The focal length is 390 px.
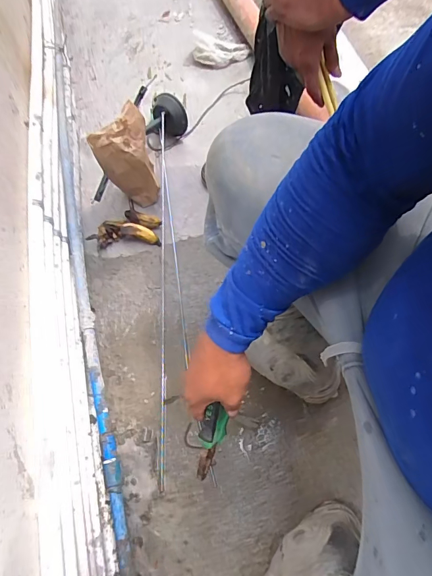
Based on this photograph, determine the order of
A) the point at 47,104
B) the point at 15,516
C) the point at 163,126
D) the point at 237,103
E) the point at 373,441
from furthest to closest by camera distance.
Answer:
the point at 237,103 > the point at 163,126 > the point at 47,104 > the point at 15,516 > the point at 373,441

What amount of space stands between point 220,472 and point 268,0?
781 millimetres

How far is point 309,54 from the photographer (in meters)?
0.58

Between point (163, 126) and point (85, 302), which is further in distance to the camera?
point (163, 126)

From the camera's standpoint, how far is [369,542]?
0.34 meters

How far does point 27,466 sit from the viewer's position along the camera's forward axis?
0.48 m

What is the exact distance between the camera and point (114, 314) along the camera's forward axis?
0.87 m

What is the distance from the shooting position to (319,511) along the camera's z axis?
624 mm

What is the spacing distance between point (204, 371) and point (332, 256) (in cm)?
19.2

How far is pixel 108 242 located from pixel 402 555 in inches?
32.66

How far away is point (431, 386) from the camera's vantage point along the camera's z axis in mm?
278

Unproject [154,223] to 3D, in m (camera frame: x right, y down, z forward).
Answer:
(-0.153, -0.162, 0.966)

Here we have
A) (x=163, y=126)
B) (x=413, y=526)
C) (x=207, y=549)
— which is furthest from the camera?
(x=163, y=126)

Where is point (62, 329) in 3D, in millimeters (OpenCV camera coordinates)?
(-271, 74, 683)

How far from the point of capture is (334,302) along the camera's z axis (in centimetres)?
43.9

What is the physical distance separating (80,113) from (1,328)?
87.2cm

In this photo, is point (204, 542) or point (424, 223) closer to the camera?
point (424, 223)

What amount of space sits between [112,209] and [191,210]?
21.6cm

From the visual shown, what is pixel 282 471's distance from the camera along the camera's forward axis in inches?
28.26

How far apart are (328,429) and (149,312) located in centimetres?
44.5

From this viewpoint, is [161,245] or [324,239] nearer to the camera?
[324,239]

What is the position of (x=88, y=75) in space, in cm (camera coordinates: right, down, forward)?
(-39.3, -65.5, 119.5)

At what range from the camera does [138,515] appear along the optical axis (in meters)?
0.70
